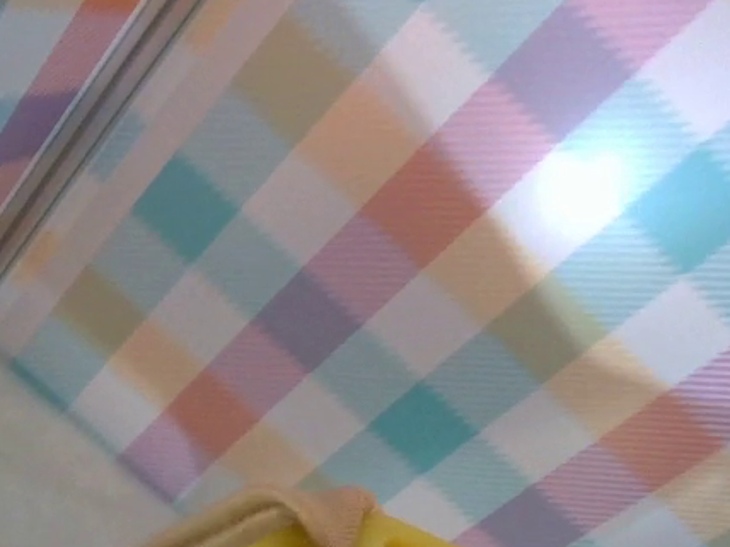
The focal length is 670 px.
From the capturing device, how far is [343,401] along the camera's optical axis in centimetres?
74.2

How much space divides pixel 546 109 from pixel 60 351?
0.601 m

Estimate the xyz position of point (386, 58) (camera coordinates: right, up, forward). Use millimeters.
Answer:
(19, 195, 619)

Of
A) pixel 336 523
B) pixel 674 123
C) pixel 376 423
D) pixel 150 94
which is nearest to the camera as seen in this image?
pixel 336 523

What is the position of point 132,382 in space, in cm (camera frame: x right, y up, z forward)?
(-27.6, -13.0, 77.8)

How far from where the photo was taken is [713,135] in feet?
1.948

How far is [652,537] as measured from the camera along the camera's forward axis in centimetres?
73.8

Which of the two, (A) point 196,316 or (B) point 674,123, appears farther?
(A) point 196,316

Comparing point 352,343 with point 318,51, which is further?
point 352,343

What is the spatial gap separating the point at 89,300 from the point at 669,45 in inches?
25.09

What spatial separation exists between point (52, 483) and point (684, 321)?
0.673 m

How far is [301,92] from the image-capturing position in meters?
0.642

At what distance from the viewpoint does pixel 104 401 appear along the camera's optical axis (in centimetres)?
79.3

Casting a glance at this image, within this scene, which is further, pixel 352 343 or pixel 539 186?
pixel 352 343

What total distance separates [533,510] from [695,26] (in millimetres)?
513

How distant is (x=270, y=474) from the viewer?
31.09 inches

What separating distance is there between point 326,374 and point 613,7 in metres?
0.446

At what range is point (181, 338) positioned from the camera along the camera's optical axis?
74.8cm

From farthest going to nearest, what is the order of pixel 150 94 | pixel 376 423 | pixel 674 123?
pixel 376 423 > pixel 150 94 > pixel 674 123

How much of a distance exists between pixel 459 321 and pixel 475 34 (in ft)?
0.900

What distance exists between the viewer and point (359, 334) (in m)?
0.714

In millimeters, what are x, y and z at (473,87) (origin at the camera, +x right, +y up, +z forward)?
(97, 167, 615)

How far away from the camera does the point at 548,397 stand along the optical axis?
70.2 centimetres
